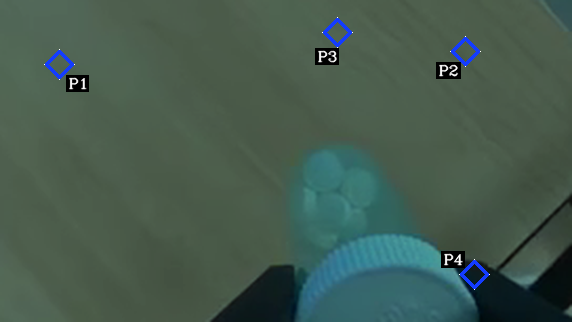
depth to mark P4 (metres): 0.10
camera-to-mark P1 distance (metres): 0.17
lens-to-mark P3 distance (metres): 0.18
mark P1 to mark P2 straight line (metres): 0.10
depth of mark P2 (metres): 0.18
